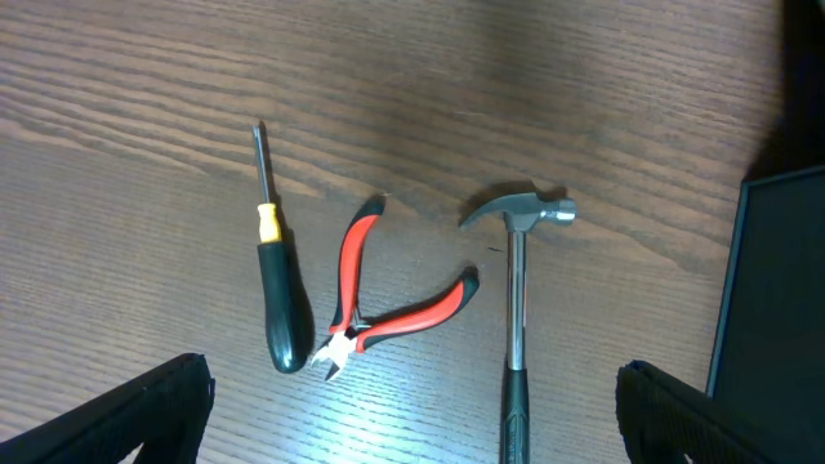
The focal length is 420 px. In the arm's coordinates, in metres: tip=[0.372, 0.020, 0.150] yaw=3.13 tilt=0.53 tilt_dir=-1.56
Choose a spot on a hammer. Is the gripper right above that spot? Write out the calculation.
Hammer: at (525, 210)
Going straight down, the gripper lands at: (417, 307)
Gap right in the picture ≈ 0.063 m
Gap up in the picture ≈ 0.058 m
Picture right, in the arm's axes = (cos(yaw), sin(yaw)) = (cos(3.13), sin(3.13)) = (-1.000, 0.012)
Picture up, in the arm's axes = (-sin(yaw), cos(yaw)) = (-0.012, -1.000)
Move = gap right × picture right + gap up × picture up = 0.063 × (-1.000, 0.012) + 0.058 × (-0.012, -1.000) = (-0.064, -0.057) m
Target = tip + move = (0.372, 0.020) + (-0.064, -0.057) = (0.308, -0.037) m
Length of the move = √((-0.064)² + (-0.057)²) = 0.086 m
Lined up (within 0.02 m)? 0.086 ≥ 0.02, so no
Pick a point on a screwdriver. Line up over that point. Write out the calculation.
Screwdriver: at (288, 315)
Going straight down, the gripper lands at: (417, 307)
Gap right in the picture ≈ -0.073 m
Gap up in the picture ≈ -0.004 m
Picture right, in the arm's axes = (cos(yaw), sin(yaw)) = (cos(3.13), sin(3.13)) = (-1.000, 0.012)
Picture up, in the arm's axes = (-sin(yaw), cos(yaw)) = (-0.012, -1.000)
Move = gap right × picture right + gap up × picture up = -0.073 × (-1.000, 0.012) + (-0.004) × (-0.012, -1.000) = (0.073, 0.003) m
Target = tip + move = (0.372, 0.020) + (0.073, 0.003) = (0.445, 0.023) m
Length of the move = √(0.073² + 0.003²) = 0.073 m
Already lined up (within 0.02 m)? 0.073 ≥ 0.02, so no
